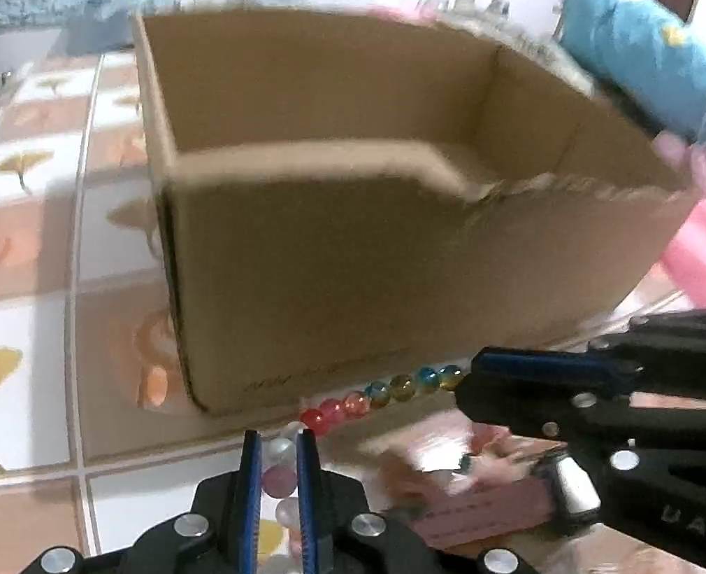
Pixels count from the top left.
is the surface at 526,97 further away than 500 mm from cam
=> no
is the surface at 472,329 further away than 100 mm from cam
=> yes
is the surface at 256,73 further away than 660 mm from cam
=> no
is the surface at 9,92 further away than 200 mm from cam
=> yes
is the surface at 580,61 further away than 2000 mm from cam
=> no
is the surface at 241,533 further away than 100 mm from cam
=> no
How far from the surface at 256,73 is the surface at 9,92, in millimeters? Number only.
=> 335
